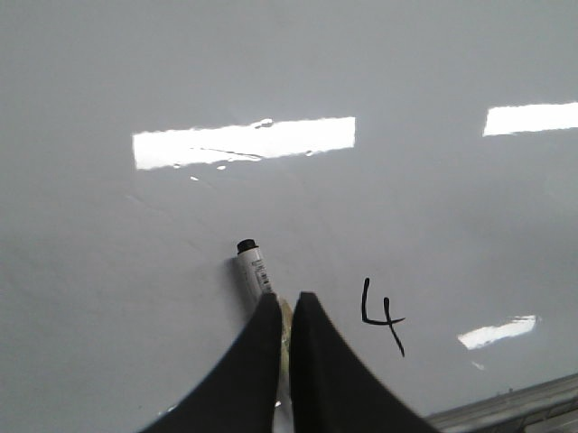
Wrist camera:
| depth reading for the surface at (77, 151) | 30.5 cm |
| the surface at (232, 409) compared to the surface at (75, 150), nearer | the surface at (232, 409) |
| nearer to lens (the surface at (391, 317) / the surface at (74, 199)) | the surface at (74, 199) |
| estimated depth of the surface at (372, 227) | 36.4 cm |
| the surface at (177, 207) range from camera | 31.7 cm |
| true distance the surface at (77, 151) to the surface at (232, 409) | 28.3 cm |
